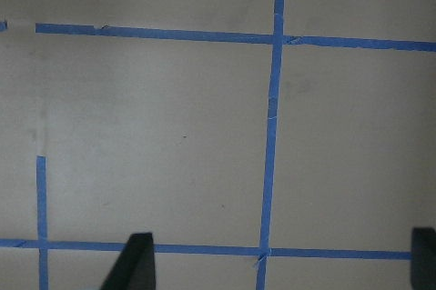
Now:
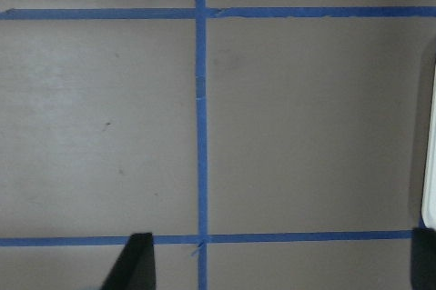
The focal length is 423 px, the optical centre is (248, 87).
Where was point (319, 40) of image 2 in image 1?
[384, 70]
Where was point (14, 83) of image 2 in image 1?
[101, 94]
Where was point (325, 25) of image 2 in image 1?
[390, 57]
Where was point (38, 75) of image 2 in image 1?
[125, 89]
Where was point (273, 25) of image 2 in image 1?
[343, 54]
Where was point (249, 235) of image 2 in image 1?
[306, 250]
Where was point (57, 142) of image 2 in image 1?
[135, 151]
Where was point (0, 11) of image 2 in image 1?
[95, 27]
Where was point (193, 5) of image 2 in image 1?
[271, 32]
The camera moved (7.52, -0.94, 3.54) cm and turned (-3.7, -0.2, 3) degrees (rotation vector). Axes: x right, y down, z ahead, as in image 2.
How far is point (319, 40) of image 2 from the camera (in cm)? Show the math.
Match in image 1: (384, 70)
Lens distortion: small
Corrected for the turn = (384, 70) rotated by (3.7, 0.2, -3) degrees = (385, 35)
Parallax in x = 385 - 319 = 66 px
Pixels from centre = 385 - 248 = 137 px
Depth = (focal length * move right - pixels from centre * move ahead) / parallax = (423 * 7.52 - 137 * 3.54) / 66 = (3180.96 - 484.98) / 66 = 2695.98 / 66 = 40.8 cm
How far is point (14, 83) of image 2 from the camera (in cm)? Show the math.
Match in image 1: (101, 94)
Lens distortion: small
Corrected for the turn = (101, 94) rotated by (3.7, 0.2, -3) degrees = (102, 74)
Parallax in x = 102 - 14 = 88 px
Pixels from centre = 102 - 248 = -146 px
Depth = (focal length * move right - pixels from centre * move ahead) / parallax = (423 * 7.52 - (-146) * 3.54) / 88 = (3180.96 - (-516.84)) / 88 = 3697.8 / 88 = 42.0 cm
